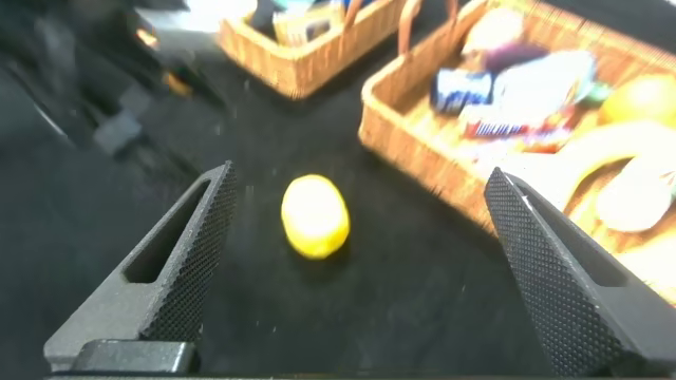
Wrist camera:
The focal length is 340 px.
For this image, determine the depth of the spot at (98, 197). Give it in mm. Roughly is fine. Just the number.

385

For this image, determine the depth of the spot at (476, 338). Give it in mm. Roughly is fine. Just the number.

308

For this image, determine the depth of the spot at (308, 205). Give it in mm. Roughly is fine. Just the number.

324

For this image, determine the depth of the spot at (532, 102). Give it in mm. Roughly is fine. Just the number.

395

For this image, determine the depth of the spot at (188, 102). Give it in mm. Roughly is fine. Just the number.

468

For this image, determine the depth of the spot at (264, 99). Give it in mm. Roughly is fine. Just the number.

472

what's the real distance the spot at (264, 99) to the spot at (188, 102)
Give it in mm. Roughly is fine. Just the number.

104

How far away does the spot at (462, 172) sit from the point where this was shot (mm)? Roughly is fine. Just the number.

341

